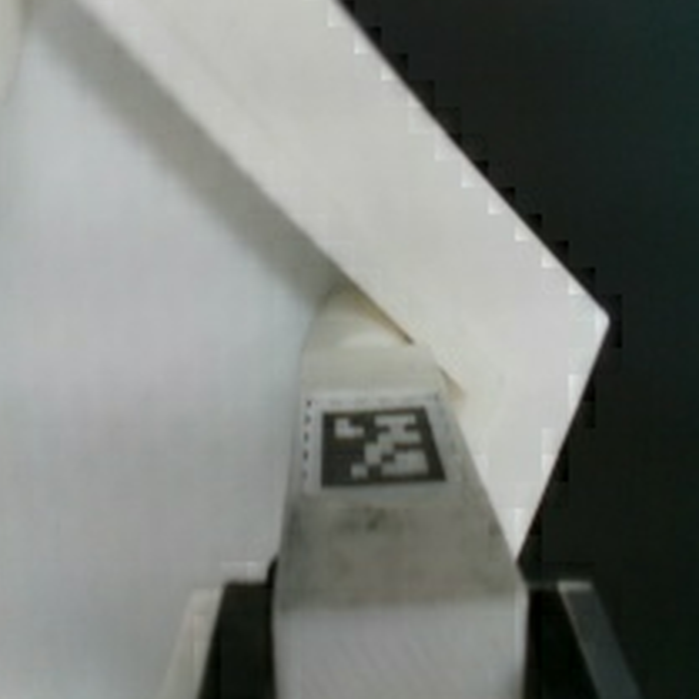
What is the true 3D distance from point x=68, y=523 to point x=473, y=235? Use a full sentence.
Going straight from point x=68, y=523 to point x=473, y=235 covers 124 mm.
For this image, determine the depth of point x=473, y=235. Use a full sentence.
Measured from the camera, point x=473, y=235 is 124 mm away.
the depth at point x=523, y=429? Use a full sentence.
The depth of point x=523, y=429 is 136 mm.
